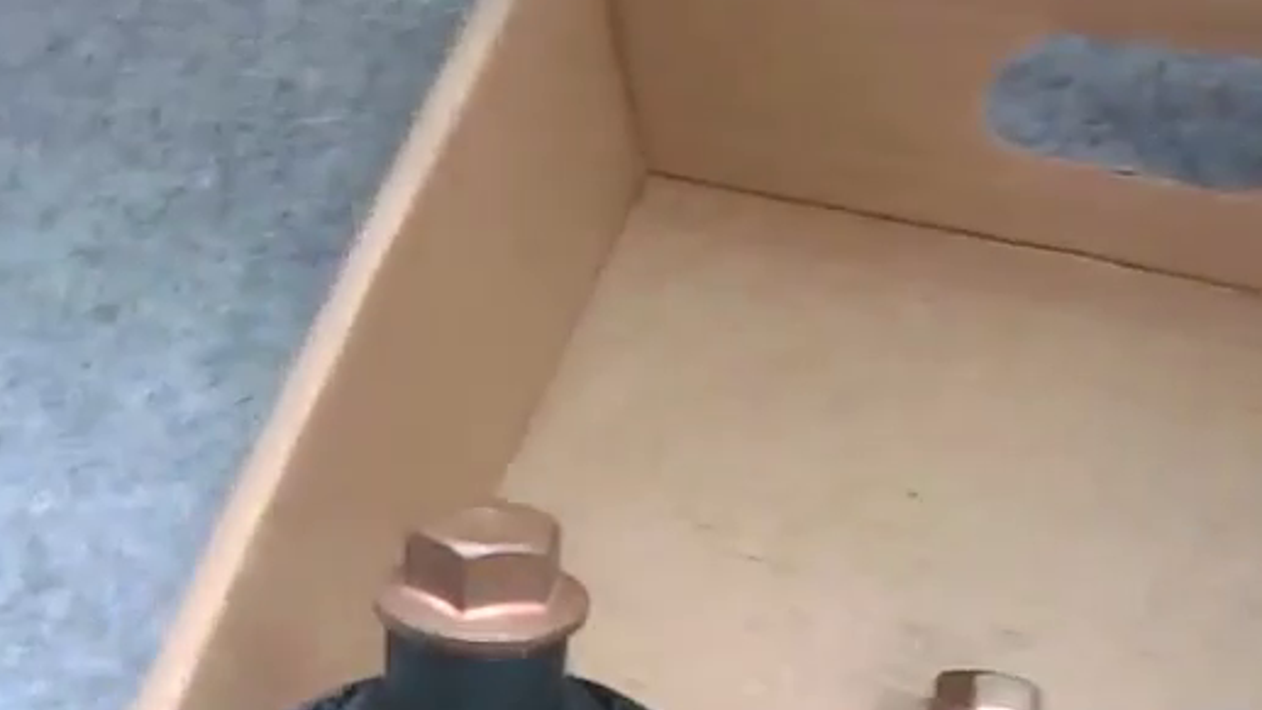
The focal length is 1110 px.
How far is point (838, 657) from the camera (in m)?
0.187
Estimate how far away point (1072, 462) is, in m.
0.193
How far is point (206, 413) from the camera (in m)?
0.231
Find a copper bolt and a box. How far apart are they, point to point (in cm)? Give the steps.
Copper bolt: at (479, 586), depth: about 10.6 cm
Box: at (875, 394), depth: about 20.5 cm
Offset in the image plane: about 7.0 cm
Depth offset = 20.5 - 10.6 = 9.9 cm
Total distance = sqrt(offset in the image plane^2 + depth offset^2) = sqrt(7.0^2 + 9.9^2) = 12.1 cm
